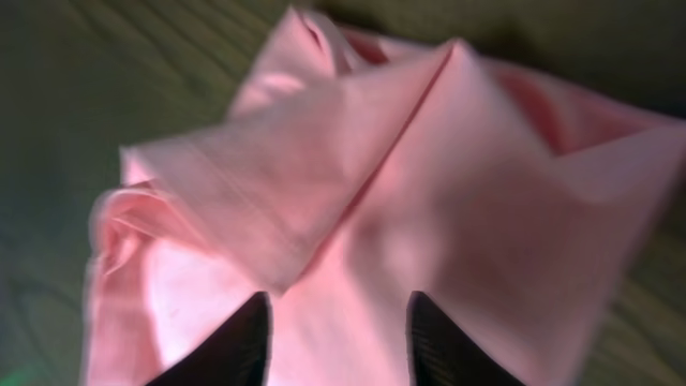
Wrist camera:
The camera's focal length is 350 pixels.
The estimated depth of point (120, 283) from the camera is 0.161 m.
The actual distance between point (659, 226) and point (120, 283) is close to 0.230 m.
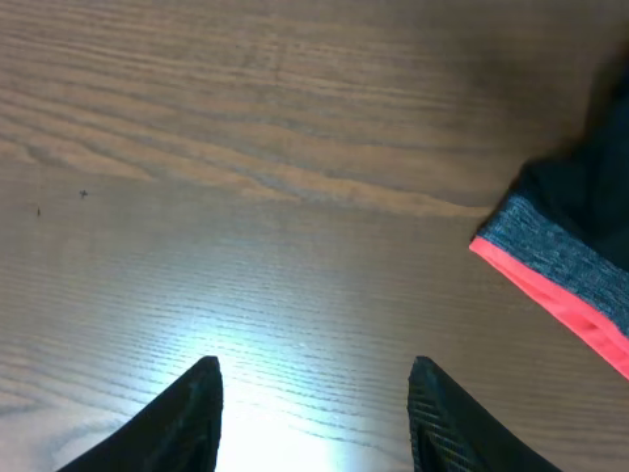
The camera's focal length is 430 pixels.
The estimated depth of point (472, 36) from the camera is 0.293 m.
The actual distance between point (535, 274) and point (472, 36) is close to 0.170 m.
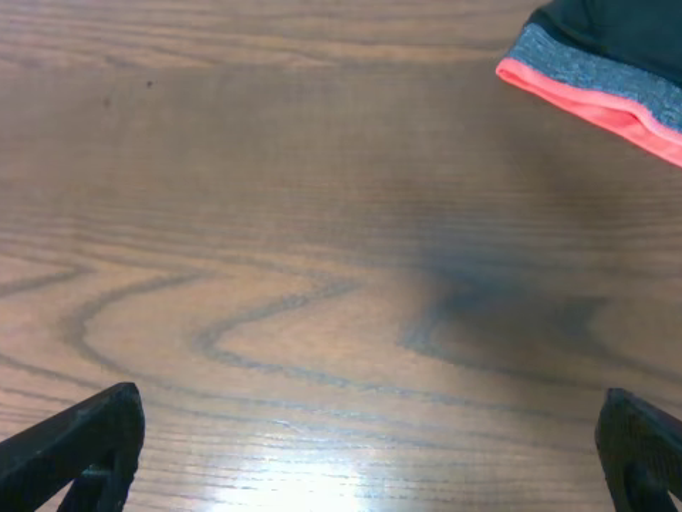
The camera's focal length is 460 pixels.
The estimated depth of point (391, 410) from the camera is 0.279 m.
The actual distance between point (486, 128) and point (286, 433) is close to 0.249 m.
